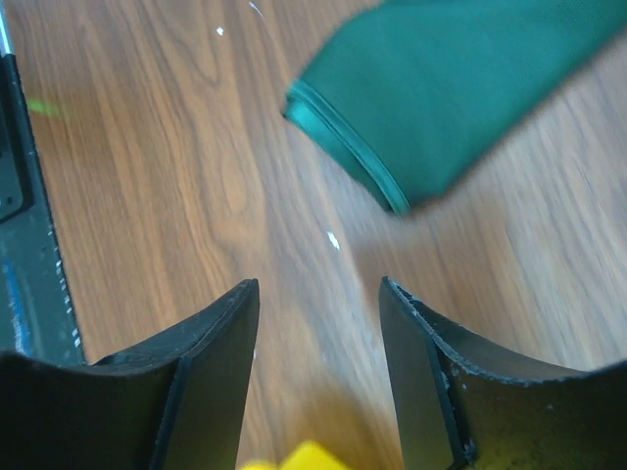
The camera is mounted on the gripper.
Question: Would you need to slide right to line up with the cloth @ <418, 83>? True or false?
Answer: True

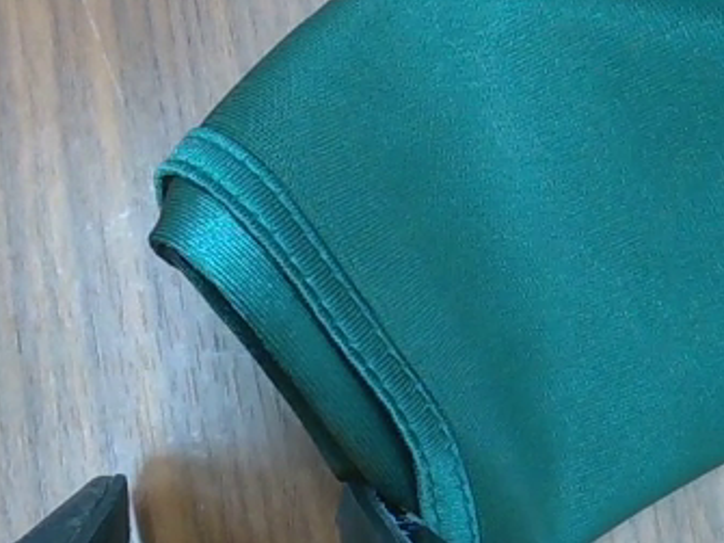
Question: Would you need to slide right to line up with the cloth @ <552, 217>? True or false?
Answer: True

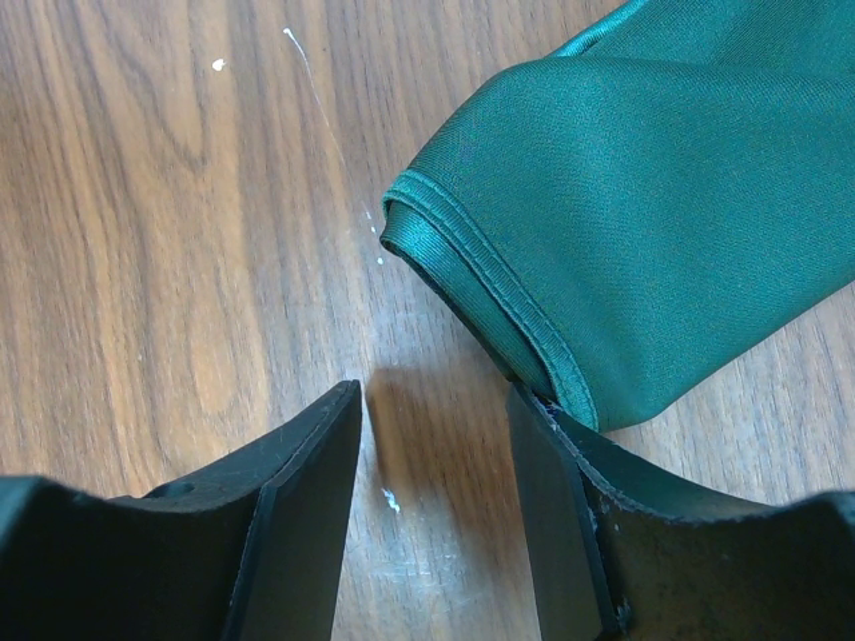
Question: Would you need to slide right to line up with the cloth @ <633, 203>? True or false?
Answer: True

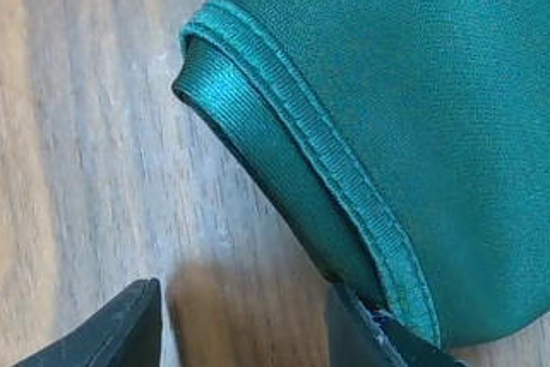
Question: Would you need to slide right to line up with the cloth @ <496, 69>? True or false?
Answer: True

